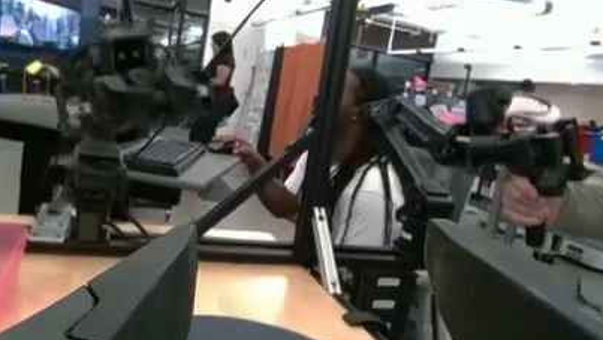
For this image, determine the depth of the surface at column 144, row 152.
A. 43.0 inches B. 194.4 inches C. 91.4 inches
A
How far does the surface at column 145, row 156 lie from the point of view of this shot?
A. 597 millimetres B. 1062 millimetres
B
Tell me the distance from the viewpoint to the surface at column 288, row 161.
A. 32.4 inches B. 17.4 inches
A
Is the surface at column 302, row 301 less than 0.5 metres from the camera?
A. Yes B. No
B
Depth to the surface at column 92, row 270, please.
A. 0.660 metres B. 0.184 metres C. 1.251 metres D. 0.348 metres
A
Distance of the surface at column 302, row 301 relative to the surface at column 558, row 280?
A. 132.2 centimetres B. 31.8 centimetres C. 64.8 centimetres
C
